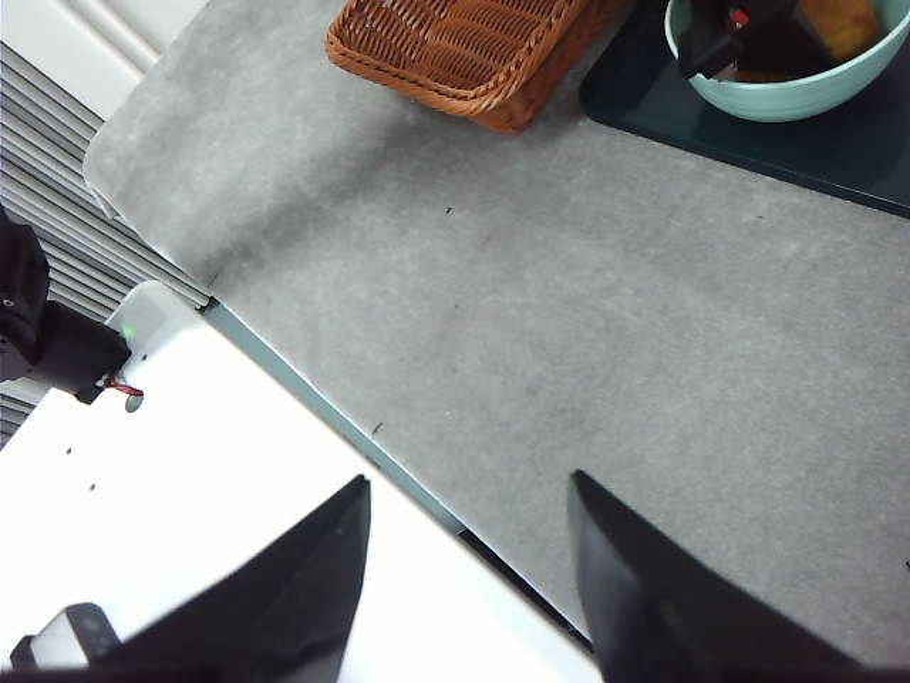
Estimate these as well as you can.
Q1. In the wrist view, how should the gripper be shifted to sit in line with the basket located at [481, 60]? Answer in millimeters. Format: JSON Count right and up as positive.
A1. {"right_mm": 11, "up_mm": 92}

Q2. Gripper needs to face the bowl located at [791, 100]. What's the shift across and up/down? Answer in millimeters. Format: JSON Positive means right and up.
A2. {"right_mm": 155, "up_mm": 67}

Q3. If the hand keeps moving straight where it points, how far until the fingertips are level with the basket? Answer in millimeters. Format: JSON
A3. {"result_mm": 413}

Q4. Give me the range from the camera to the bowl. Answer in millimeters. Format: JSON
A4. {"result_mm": 308}

